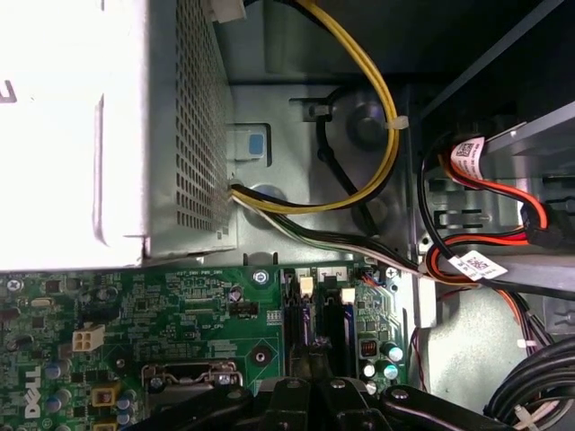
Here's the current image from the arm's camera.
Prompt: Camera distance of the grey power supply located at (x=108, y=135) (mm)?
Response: 57 mm

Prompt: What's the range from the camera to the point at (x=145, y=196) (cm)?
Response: 5.7 cm

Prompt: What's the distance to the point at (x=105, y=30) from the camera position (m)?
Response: 0.058 m

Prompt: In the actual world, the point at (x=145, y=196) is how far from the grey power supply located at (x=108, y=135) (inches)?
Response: 0.5 in

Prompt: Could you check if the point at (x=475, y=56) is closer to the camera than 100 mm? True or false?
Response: false

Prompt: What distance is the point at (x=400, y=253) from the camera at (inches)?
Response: 8.3 in

